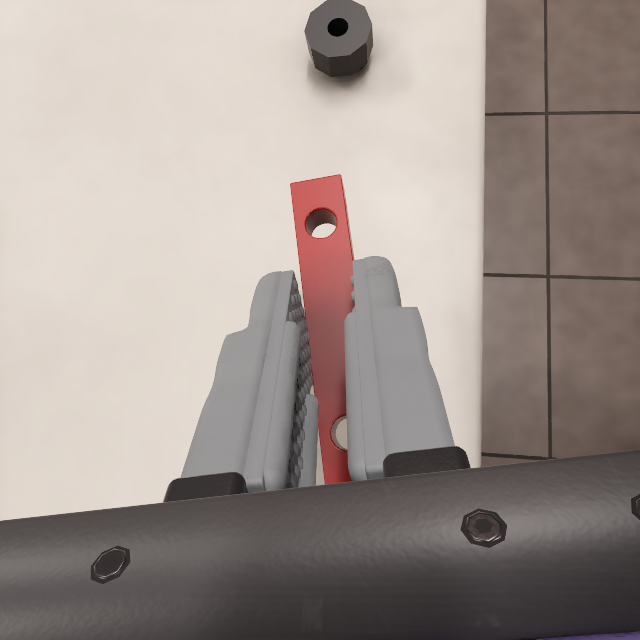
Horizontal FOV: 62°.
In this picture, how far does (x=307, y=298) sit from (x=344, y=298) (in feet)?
0.035

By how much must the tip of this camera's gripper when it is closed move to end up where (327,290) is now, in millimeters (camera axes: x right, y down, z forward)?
(-1, -5, 2)

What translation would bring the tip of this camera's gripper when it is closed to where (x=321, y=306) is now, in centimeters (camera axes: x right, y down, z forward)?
(-0.3, 0.0, 0.1)

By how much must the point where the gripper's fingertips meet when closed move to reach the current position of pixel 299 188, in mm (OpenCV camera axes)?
(-10, -37, 11)

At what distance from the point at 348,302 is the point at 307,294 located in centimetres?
1.2

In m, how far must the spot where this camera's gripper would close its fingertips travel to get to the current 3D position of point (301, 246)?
0.021

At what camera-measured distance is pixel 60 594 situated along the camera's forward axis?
0.061m

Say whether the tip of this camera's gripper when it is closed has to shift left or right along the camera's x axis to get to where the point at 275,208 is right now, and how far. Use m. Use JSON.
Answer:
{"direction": "left", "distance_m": 0.022}

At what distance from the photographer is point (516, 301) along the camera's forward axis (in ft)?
3.261

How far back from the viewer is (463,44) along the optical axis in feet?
0.755

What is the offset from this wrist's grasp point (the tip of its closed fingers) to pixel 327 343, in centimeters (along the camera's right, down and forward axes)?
(-0.1, 1.0, -0.1)

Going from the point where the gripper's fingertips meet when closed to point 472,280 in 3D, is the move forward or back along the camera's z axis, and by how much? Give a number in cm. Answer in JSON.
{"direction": "forward", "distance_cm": 5.8}

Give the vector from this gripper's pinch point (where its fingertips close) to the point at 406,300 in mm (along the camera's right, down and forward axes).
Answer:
(31, -4, 60)

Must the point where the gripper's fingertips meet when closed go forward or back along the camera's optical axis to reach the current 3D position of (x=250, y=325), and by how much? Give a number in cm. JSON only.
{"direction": "back", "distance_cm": 2.9}

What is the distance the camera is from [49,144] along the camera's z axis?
248 mm

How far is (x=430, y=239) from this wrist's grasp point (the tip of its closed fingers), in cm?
8.1

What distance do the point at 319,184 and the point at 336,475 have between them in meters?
0.085

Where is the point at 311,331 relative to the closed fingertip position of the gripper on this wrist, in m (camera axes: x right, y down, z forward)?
(-0.006, 0.007, 0.000)

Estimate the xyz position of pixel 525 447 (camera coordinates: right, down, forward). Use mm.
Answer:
(363, 225, 946)

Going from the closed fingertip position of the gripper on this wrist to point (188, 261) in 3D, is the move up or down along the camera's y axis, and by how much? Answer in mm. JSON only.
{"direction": "up", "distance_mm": 21}
